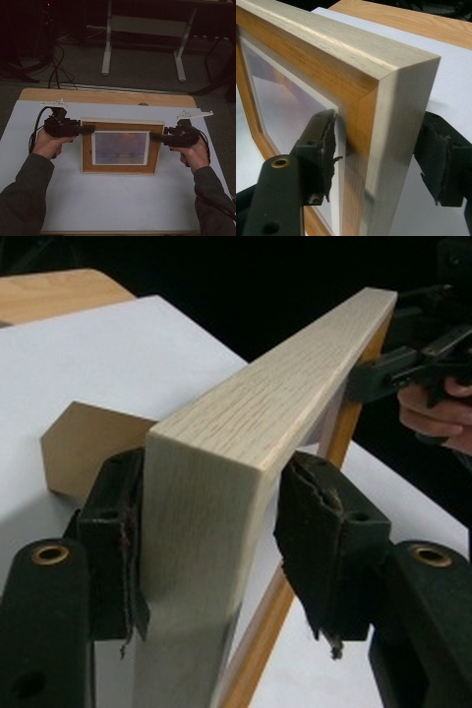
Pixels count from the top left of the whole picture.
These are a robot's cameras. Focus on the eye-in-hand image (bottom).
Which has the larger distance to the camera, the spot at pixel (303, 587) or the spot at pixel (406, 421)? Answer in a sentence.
Comparing the spot at pixel (406, 421) and the spot at pixel (303, 587), the more distant object is the spot at pixel (406, 421).

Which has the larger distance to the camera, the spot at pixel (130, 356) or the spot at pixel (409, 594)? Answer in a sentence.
Comparing the spot at pixel (409, 594) and the spot at pixel (130, 356), the more distant object is the spot at pixel (130, 356).

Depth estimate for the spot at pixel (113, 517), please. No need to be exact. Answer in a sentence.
In camera coordinates, the spot at pixel (113, 517) has a depth of 7 cm.

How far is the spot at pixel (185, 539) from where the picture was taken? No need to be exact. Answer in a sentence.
Along the camera's viewing axis, the spot at pixel (185, 539) is 8 cm out.

